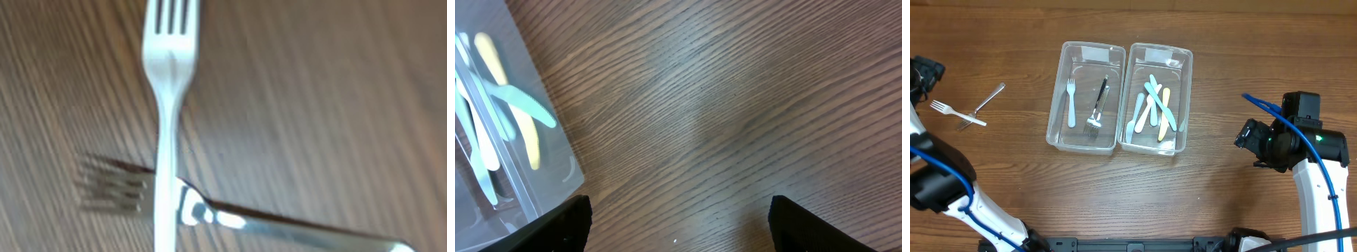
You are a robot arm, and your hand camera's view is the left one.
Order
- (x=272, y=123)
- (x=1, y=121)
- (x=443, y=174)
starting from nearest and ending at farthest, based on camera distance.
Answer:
1. (x=1, y=121)
2. (x=272, y=123)
3. (x=443, y=174)

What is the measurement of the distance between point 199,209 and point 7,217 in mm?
102

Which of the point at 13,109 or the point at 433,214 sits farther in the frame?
the point at 433,214

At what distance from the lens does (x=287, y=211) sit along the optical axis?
267 mm

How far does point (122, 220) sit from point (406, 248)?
6.30 inches

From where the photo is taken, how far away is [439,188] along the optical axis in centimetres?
28.1

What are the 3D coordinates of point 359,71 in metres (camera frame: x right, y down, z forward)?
(0.069, -0.028, 0.261)

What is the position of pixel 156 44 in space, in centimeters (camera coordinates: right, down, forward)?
(-3.4, -4.0, 23.9)

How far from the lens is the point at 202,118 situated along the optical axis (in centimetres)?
25.0

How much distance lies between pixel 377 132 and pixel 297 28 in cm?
7.0

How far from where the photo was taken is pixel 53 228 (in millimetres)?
245

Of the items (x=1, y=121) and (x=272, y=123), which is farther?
(x=272, y=123)

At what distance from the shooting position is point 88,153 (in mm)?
242

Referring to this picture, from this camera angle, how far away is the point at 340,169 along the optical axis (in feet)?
0.881

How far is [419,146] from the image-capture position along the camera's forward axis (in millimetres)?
274

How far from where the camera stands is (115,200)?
24.9 centimetres

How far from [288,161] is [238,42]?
6.9cm

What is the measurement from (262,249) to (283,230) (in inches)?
0.61

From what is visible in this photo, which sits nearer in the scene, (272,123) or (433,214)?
(272,123)

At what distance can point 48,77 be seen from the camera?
0.762 ft

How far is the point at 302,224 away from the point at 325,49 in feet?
0.311

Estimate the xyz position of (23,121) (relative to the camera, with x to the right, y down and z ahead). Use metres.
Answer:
(-0.102, -0.002, 0.233)

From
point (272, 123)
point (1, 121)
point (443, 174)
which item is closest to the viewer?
point (1, 121)
